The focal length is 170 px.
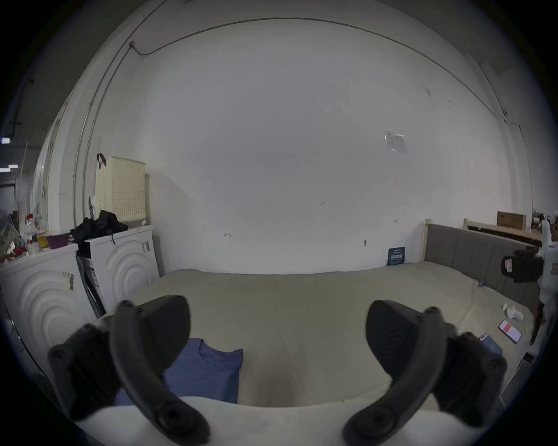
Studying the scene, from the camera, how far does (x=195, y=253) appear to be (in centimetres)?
114.1

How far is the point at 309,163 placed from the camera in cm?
105.0

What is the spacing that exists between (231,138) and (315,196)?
0.717 meters

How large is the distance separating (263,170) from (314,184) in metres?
0.355

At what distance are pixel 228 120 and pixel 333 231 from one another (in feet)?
3.616

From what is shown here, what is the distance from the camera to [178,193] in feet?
3.585

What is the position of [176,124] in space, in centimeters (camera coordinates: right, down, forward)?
(-84.4, -81.5, 102.0)

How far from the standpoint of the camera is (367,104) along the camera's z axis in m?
0.977

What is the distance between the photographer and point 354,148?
3.378ft

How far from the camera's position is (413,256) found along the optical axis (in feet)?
3.622

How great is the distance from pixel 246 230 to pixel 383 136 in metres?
1.274

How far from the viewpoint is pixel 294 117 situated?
3.316 feet

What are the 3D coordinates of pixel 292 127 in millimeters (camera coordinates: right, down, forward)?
(90, -671, 1021)

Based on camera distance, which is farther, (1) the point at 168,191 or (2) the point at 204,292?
(1) the point at 168,191

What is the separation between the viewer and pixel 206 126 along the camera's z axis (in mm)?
1024

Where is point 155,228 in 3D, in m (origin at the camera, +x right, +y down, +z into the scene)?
(-1.034, 0.040, 1.131)

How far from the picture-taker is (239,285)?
0.911 m

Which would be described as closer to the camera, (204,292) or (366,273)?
(204,292)

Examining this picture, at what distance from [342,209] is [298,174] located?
382 mm

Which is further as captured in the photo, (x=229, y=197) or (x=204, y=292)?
(x=229, y=197)

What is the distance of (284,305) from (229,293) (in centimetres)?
30.5
